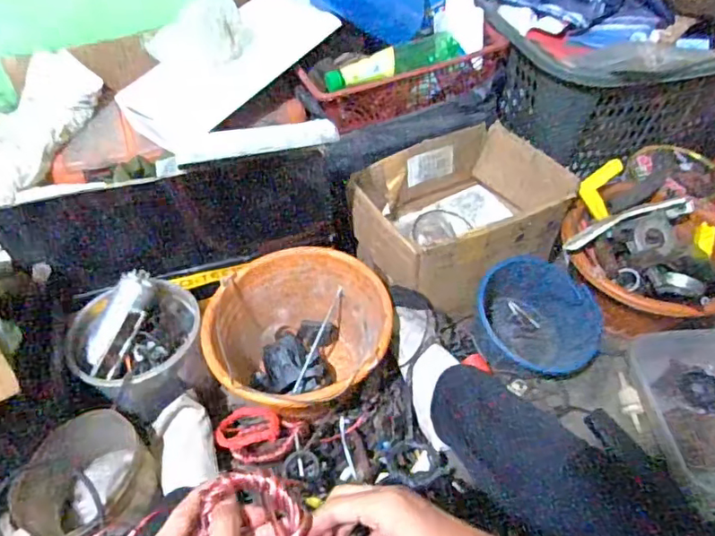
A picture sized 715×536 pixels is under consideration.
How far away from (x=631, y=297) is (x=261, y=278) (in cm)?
53.4

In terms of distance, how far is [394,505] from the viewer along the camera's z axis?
1.211 feet

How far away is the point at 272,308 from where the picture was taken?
35.91 inches

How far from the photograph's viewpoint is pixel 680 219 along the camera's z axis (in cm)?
88.0

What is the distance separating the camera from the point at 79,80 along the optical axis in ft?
2.85

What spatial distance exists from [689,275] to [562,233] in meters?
0.19

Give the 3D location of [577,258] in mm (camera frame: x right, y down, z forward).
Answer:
(321, -14, 810)

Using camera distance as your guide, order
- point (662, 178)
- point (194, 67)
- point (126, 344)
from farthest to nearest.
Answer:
1. point (662, 178)
2. point (194, 67)
3. point (126, 344)

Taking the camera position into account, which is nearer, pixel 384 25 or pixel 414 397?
pixel 414 397

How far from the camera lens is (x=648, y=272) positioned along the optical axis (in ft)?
2.61

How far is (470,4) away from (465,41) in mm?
58

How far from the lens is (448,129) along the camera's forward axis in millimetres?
950

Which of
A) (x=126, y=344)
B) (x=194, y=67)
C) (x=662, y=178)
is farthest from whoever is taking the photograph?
(x=662, y=178)

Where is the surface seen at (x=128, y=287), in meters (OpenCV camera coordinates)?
(-0.315, 0.027, 0.763)

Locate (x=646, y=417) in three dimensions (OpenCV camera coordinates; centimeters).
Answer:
(41.2, 21.3, 79.1)

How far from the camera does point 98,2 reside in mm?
889

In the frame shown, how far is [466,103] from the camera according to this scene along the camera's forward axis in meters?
0.93

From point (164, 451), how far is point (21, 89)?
0.62 m

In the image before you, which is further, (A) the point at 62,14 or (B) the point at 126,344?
(A) the point at 62,14

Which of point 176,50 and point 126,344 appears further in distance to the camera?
point 176,50

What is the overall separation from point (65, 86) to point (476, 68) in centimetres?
66.1

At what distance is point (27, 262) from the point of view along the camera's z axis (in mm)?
712

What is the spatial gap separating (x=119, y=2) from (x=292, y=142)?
47.0 centimetres
